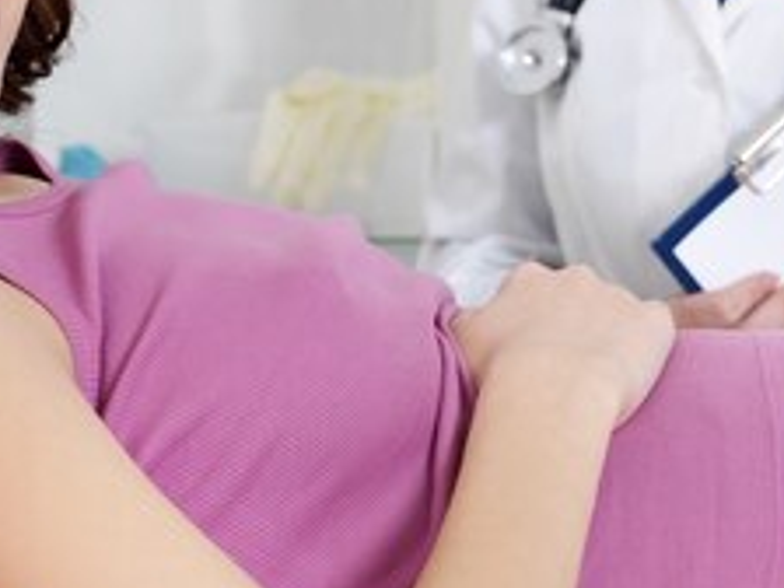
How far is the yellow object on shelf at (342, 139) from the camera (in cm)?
231.1
